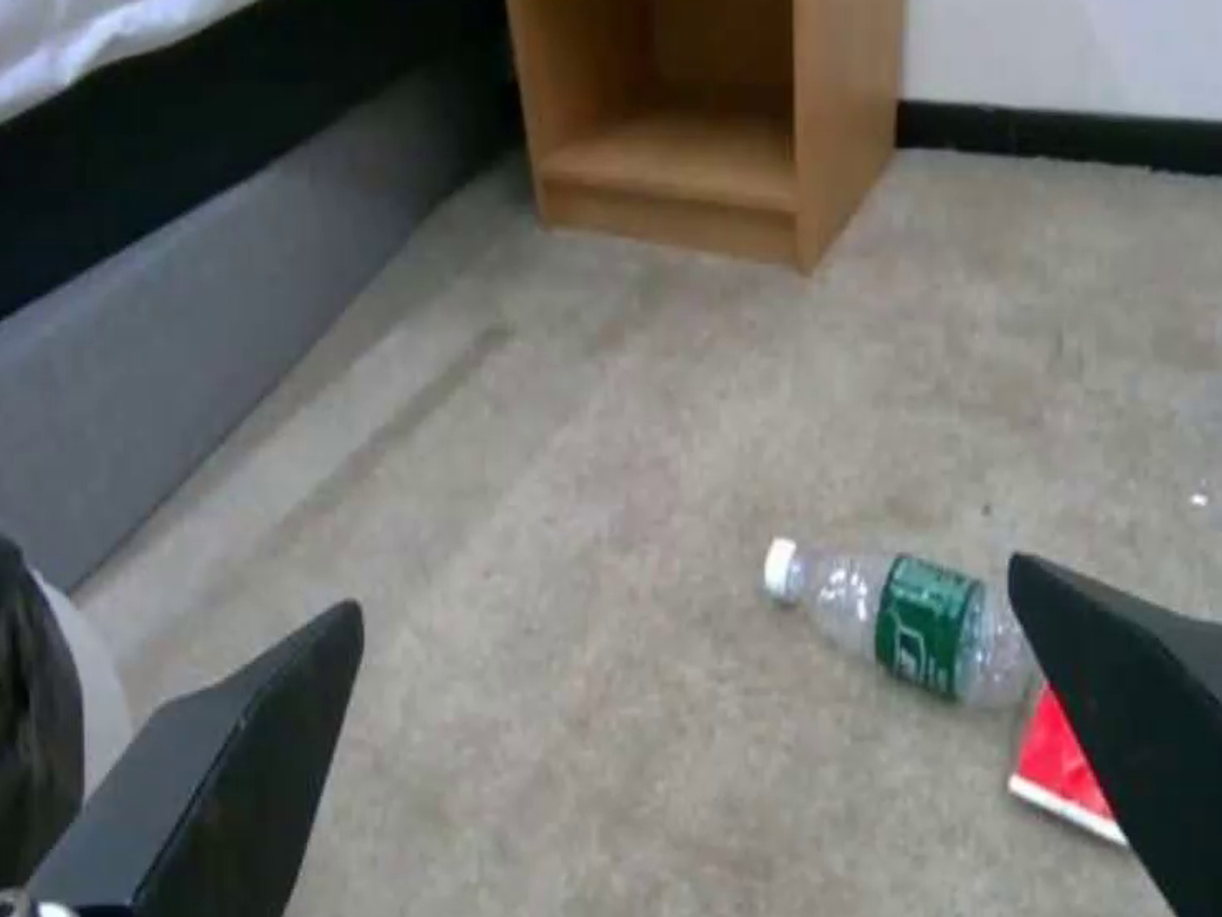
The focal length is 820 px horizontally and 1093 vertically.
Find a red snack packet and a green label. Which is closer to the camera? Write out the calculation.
Red snack packet: at (1056, 780), depth ≈ 46.4 cm
Green label: at (930, 598), depth ≈ 51.1 cm
Comparison: 46.4 < 51.1
Closer: red snack packet
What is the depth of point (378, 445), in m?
0.839
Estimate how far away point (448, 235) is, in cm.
115.9
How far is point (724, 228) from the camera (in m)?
0.981
